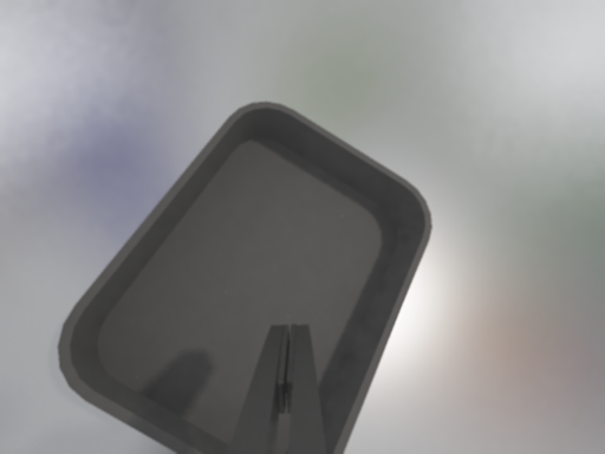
Which one's further back, the tray at pixel column 245, row 272 or the spot at column 249, row 36?
Answer:
spot at column 249, row 36
Check whether the spot at column 481, row 101 lies at a greater depth than the spot at column 482, row 316. Write 1 for yes and 0 for no.
Answer:
1
Could you estimate how far the spot at column 176, row 77 is from the camera? Report lengths in metres.
Answer:
0.297
